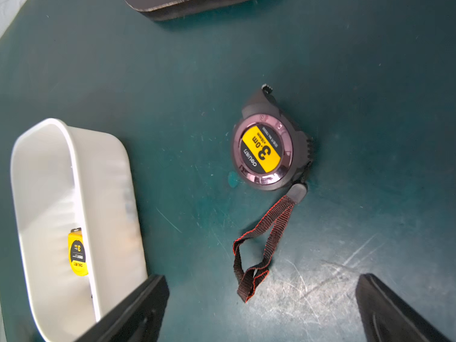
I need the distance from the fingertips to the black tape measure near (272,148).
Answer:
about 9 centimetres
